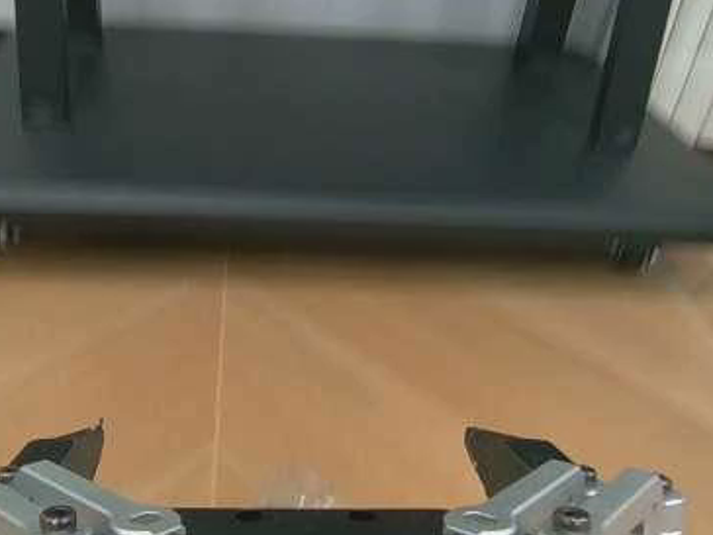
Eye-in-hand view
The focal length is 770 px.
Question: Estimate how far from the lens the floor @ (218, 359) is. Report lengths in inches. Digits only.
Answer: 22.1

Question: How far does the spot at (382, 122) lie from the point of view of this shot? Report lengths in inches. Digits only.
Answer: 29.2

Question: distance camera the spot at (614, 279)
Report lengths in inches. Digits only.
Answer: 28.8

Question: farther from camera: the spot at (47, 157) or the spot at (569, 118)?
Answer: spot at (569, 118)

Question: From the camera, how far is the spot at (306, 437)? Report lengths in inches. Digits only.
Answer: 20.2

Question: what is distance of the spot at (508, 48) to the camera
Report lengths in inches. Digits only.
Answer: 38.1

